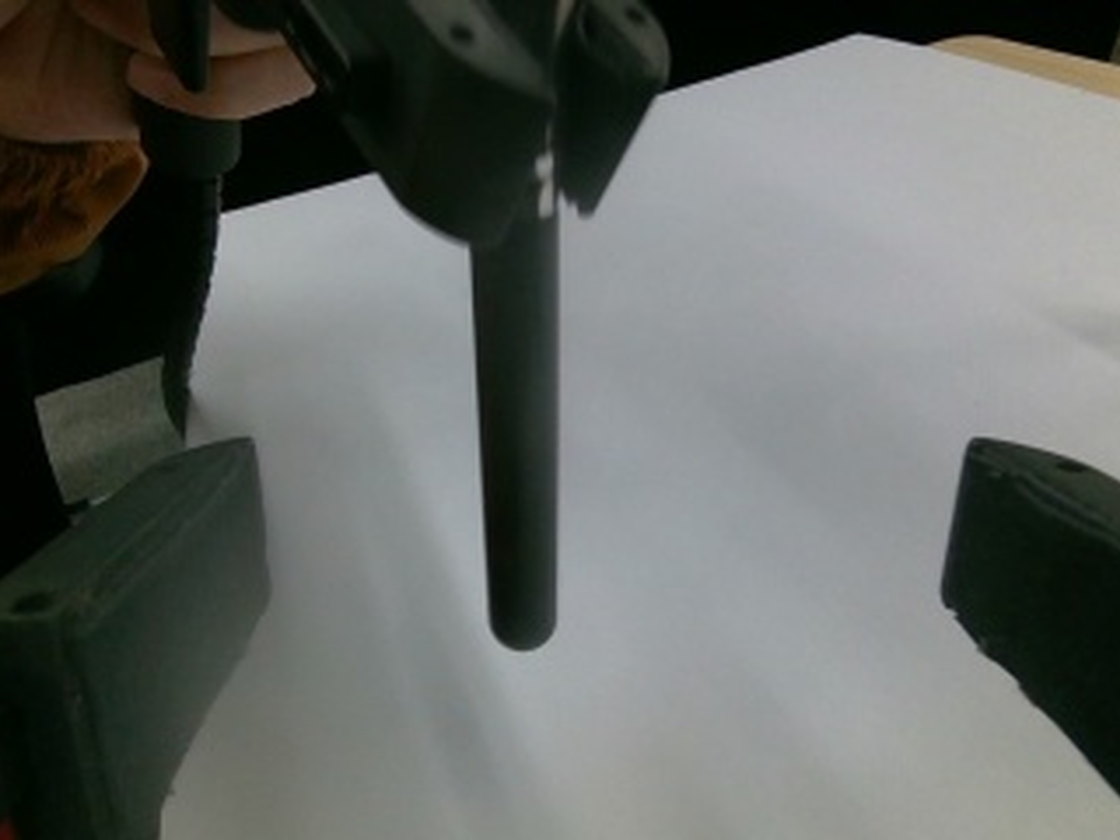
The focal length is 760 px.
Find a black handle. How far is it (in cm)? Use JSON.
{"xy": [519, 435], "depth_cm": 10.7}
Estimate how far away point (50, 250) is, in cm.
25.0
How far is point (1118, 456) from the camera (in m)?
0.226
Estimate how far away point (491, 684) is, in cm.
20.5
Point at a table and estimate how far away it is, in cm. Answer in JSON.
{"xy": [1051, 257], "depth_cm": 30.8}
